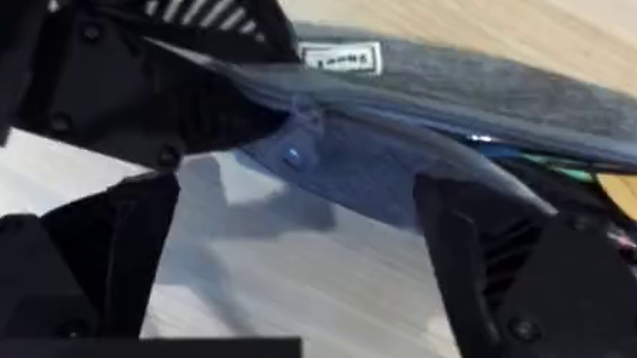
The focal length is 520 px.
Give the depth of the bag at (502, 113) relative to the camera.
Answer:
198 mm.
Which one is more distant from the lens: the spot at pixel (464, 89) or the spot at pixel (462, 2)?
Answer:
The spot at pixel (462, 2).
What distance separates the spot at pixel (582, 190) from the camera?
Answer:
245 mm.
Tell me if the spot at pixel (624, 121) is beyond 80 mm from the camera.
Answer:
Yep.
Checking: how far is the spot at pixel (47, 290) from my camera right now?
Answer:
114 mm.
Tell me which of the spot at pixel (483, 4) and the spot at pixel (190, 126) is more distant from the lens.
Answer:
The spot at pixel (483, 4).
